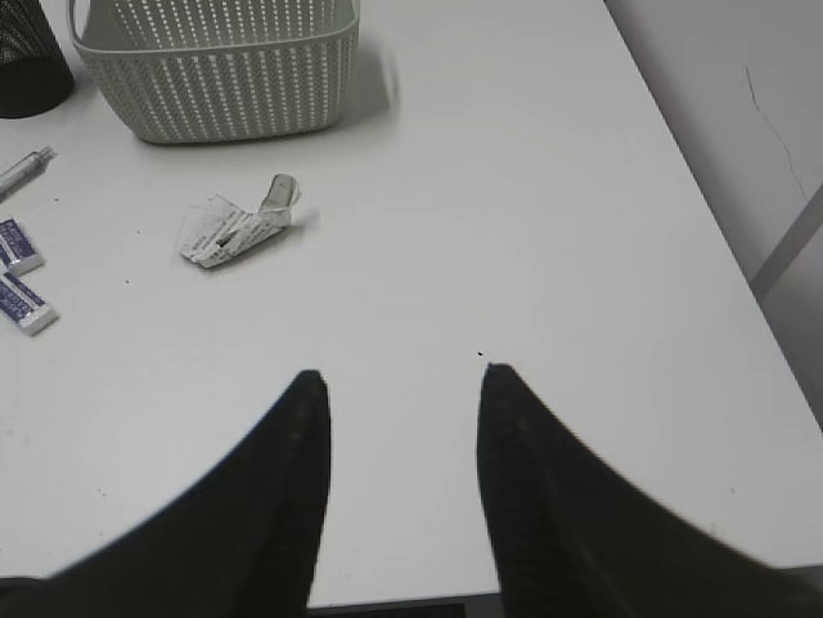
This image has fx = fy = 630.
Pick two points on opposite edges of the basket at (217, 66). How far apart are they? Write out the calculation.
True span: about 24.4 cm
Edges: (89, 72), (385, 72)
Apparent span = 385 - 89 = 296 px
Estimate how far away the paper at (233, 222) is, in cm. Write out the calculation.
True span: about 9.5 cm
Edges: (178, 254), (297, 186)
Apparent span = sqrt((297 - 178)^2 + (254 - 186)^2) = 137 px
Distance = focal length * true span / apparent span = 630 * 9.5 / 137 = 43.7 cm
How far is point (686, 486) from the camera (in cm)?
34.3
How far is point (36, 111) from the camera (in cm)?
52.8
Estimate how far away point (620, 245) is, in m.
0.448
